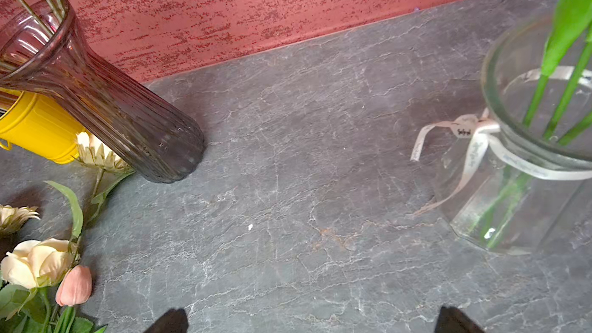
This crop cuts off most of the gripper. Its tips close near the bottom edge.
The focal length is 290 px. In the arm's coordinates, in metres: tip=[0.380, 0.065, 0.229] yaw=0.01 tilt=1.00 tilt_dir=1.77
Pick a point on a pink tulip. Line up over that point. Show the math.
Pink tulip: at (75, 287)
Where the gripper would land: (370, 332)
Error right in the image ≈ -0.353 m
Error up in the image ≈ 0.044 m
Image right, in the arm's axes = (cos(yaw), sin(yaw)) = (cos(0.01), sin(0.01)) = (1.000, 0.010)
Image up, in the arm's axes = (-sin(yaw), cos(yaw)) = (-0.010, 1.000)
Move = error right × image right + error up × image up = -0.353 × (1.000, 0.010) + 0.044 × (-0.010, 1.000) = (-0.353, 0.040) m
Goal = tip + move = (0.380, 0.065) + (-0.353, 0.040) = (0.027, 0.105) m
Length of the move = √((-0.353)² + 0.040²) = 0.355 m
Lined up to begin with (within 0.02 m)? 0.355 ≥ 0.02, so no
